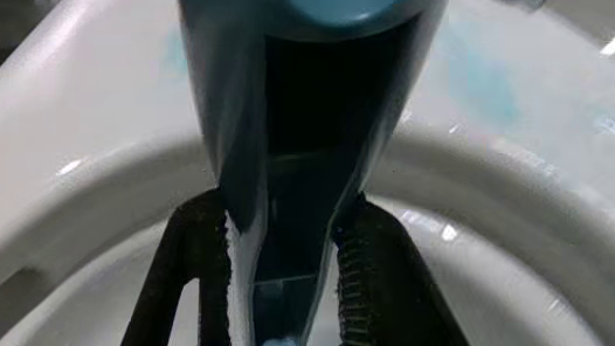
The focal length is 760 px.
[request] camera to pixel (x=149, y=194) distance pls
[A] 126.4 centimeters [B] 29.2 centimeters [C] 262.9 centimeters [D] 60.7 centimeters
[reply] [B] 29.2 centimeters
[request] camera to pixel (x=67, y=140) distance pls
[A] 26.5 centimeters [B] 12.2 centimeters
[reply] [A] 26.5 centimeters
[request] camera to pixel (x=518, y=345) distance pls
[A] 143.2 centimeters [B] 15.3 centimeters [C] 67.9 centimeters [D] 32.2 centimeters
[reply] [D] 32.2 centimeters
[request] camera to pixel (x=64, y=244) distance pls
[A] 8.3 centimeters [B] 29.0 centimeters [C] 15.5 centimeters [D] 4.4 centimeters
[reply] [B] 29.0 centimeters
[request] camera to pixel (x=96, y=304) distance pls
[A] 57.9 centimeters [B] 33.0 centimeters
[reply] [B] 33.0 centimeters
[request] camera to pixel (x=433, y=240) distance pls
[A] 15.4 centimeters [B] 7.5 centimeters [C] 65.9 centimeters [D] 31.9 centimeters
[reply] [D] 31.9 centimeters
